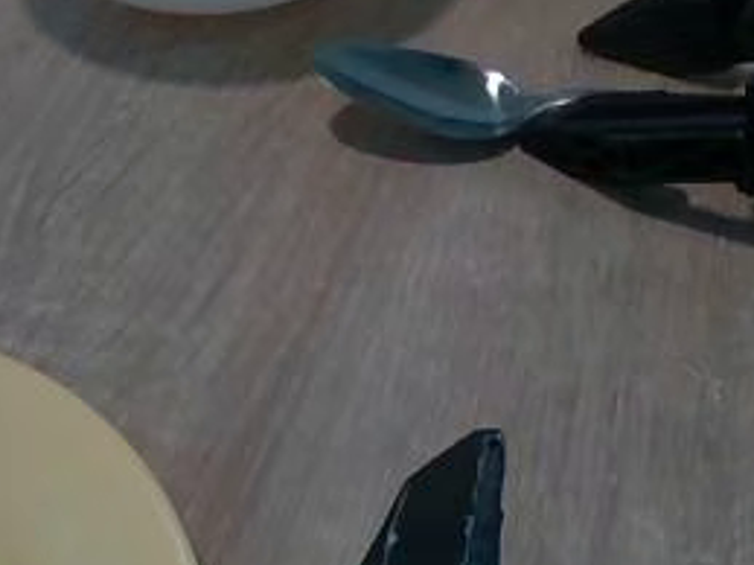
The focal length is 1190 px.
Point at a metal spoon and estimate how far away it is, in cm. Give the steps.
Position in the image: (446, 94)
Opposite edges: (316, 63), (533, 118)
Size in pixels = √((533 − 316)² + (118 − 63)²) = 224 px
Physical size ≈ 6.7 cm
Depth = focal length × physical size / size in pixels = 1190 × 6.7 / 224 = 35.6 cm
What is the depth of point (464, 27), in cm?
39.6
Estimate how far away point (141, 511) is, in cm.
23.1
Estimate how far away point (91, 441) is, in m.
0.242
